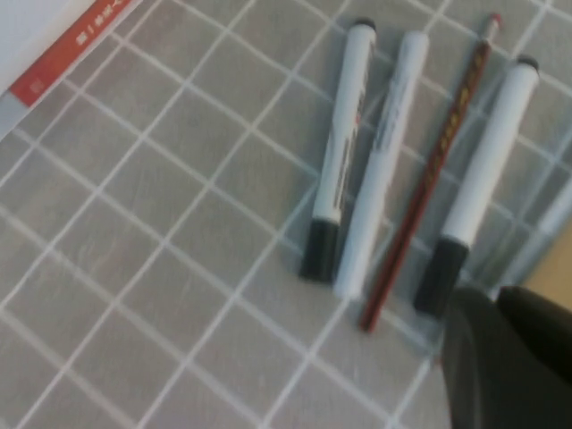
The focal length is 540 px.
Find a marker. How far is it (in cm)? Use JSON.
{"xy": [318, 261], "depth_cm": 26.9}
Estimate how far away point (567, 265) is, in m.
0.250
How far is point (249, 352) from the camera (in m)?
0.269
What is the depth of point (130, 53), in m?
0.317
